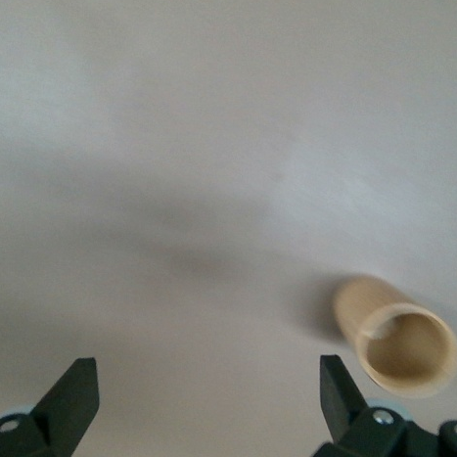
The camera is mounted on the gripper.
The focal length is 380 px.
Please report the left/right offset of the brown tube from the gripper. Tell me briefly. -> Around 7.5 inches to the right.
